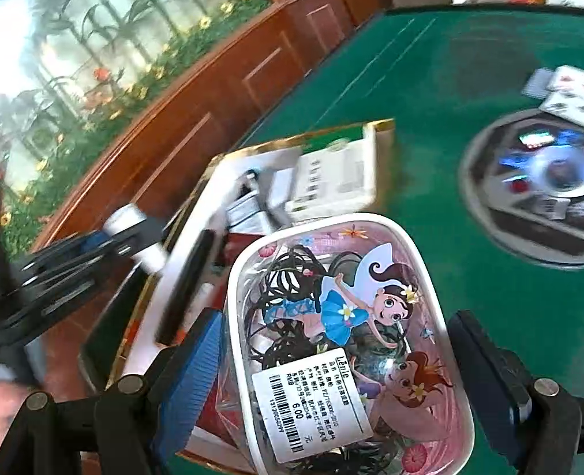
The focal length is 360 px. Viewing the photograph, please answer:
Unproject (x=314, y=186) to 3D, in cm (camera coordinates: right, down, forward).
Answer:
(1.9, -4.3, 30.1)

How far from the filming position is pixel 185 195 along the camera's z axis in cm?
115.5

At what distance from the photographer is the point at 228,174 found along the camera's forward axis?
437 millimetres

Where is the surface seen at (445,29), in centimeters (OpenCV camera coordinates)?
(24.5, -34.6, 47.3)

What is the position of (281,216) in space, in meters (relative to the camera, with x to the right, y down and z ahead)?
(-0.010, -0.019, 0.322)

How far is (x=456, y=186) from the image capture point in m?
0.286

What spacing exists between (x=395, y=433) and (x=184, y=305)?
0.975 ft

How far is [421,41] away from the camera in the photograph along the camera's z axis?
47.7 cm

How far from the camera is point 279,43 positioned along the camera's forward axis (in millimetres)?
1257

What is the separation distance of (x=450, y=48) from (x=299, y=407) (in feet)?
1.701

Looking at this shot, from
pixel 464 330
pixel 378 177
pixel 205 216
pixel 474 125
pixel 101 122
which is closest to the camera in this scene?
pixel 464 330

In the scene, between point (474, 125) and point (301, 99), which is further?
point (301, 99)

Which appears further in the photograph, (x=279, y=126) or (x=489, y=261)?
(x=279, y=126)

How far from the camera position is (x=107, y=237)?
0.256 meters

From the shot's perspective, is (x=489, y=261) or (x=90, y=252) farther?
(x=489, y=261)

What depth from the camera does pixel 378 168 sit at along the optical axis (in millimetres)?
280

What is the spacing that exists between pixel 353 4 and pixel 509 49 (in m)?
1.182

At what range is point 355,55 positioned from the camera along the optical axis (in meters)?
0.532

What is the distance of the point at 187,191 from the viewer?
3.793 feet

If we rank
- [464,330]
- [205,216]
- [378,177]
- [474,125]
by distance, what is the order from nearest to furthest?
[464,330]
[378,177]
[474,125]
[205,216]

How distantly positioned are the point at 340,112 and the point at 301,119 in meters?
0.059

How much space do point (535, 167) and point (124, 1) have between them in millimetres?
1218

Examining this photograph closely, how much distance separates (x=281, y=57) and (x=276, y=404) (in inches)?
55.93
